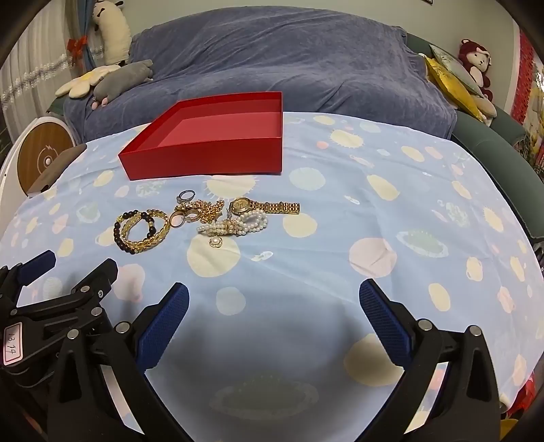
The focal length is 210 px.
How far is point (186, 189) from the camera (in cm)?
24.9
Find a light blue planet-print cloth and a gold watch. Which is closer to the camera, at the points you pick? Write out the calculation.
Light blue planet-print cloth: at (274, 353), depth ≈ 12.9 cm
Gold watch: at (242, 204), depth ≈ 22.4 cm
Depths: 12.9 < 22.4
Answer: light blue planet-print cloth
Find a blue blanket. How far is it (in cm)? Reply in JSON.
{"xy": [331, 62], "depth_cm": 89.7}
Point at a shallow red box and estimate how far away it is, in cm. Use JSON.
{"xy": [233, 132], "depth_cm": 35.3}
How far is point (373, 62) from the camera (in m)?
0.868
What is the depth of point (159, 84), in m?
0.834
